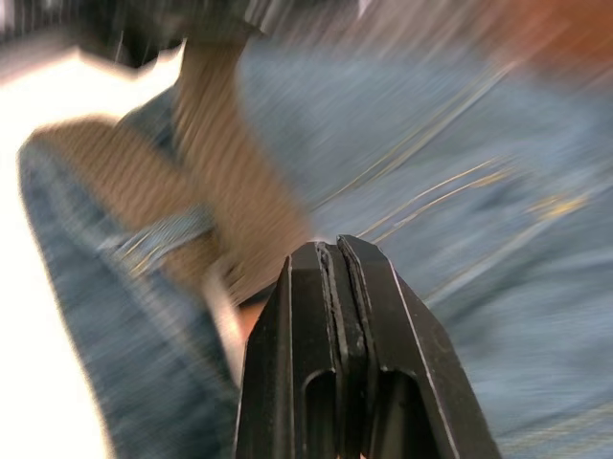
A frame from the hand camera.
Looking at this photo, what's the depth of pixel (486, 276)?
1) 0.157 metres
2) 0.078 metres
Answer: 1
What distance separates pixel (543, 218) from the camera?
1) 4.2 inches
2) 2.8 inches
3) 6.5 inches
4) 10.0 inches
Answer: 3
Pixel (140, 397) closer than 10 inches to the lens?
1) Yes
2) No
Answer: 1
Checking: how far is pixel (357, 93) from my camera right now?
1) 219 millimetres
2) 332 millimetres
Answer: 1
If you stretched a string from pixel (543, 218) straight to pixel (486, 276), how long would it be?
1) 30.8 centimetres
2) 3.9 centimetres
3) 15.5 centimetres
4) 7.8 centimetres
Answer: 2
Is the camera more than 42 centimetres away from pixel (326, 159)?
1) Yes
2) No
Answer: 2
